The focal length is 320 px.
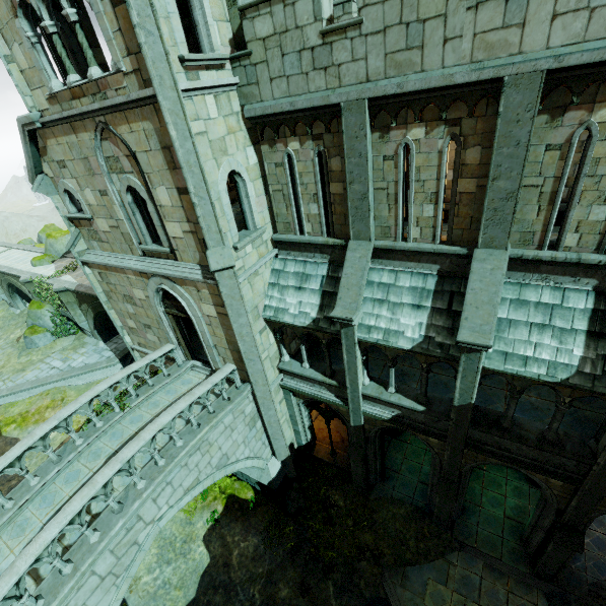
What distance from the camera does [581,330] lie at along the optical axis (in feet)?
23.5

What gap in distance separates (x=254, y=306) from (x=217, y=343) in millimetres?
1957

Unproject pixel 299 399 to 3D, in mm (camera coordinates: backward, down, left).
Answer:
(-13205, 3948, 131)

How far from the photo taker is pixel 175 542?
43.9 ft

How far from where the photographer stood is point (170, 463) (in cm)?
882

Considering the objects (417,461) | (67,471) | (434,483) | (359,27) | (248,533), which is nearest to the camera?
(359,27)

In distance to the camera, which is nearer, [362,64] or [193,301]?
[362,64]

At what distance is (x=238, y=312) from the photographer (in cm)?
961

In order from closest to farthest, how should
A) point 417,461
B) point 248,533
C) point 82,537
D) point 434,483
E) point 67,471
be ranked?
point 82,537, point 67,471, point 434,483, point 248,533, point 417,461

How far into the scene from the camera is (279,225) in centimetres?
1059

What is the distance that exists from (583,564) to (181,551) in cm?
1470

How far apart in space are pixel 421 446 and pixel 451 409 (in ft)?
22.4

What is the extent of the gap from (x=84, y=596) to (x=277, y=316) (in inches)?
328

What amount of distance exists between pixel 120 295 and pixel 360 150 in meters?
10.6

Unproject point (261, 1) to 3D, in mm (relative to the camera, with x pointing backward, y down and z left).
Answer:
(-7195, -6575, 913)

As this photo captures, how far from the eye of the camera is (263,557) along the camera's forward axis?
12.6m

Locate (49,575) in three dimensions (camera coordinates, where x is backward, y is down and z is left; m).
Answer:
(-7.01, 6.03, 5.63)

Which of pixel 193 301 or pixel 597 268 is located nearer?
pixel 597 268

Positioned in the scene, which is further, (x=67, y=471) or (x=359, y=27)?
(x=67, y=471)

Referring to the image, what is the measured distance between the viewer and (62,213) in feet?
38.6

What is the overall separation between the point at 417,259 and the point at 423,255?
9.9 inches

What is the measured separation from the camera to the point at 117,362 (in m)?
22.4

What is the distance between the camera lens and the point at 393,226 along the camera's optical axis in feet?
28.7
